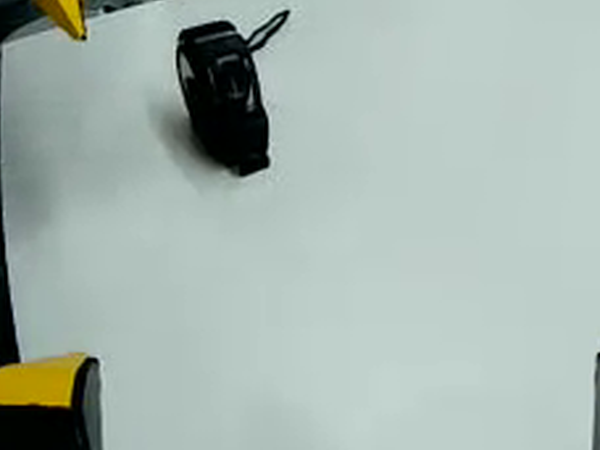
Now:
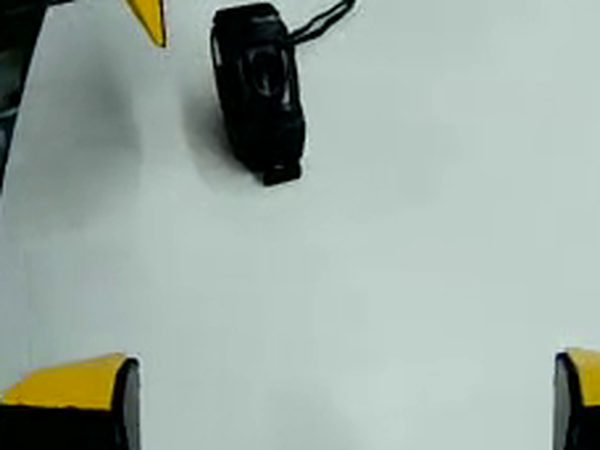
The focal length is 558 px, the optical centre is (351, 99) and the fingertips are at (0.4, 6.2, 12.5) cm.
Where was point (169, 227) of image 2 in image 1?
[151, 229]
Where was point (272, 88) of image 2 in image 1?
[239, 91]
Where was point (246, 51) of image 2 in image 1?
[214, 61]
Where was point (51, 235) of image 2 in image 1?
[42, 246]
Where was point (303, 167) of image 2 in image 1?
[271, 158]
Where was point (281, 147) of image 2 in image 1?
[250, 140]
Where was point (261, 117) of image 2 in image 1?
[231, 117]
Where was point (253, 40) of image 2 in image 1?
[220, 51]
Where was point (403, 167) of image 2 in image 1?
[356, 152]
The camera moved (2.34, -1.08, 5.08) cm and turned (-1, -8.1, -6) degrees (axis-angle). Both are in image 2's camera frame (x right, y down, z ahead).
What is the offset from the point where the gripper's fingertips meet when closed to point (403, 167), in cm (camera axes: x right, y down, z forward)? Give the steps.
Same point in image 1: (356, 152)
Lens distortion: small
Without the rotation = (356, 152) rotated by (1, 8.1, 6) degrees = (430, 147)
Shift in x = 430 - 403 = 27 px
Pixels from centre = 430 - 351 = 79 px
Depth = (focal length × move right - pixels from centre × move ahead) / shift = (558 × 2.34 - 79 × 5.08) / 27 = (1305.72 - 401.32) / 27 = 904.4 / 27 = 33.5 cm
Right of the camera = (x - centre x) × depth / focal length = (403 - 351) × 33.5 / 558 = 3.1 cm
Down from the camera = (y - centre y) × depth / focal length = (167 - 99) × 33.5 / 558 = 4.1 cm
Offset = (right, down, depth) - fingertips = (3.1, 4.1, 33.5) - (0.4, 6.2, 12.5) = (2.7, -2.1, 21.0) cm
Is that point where the fingertips would close? no
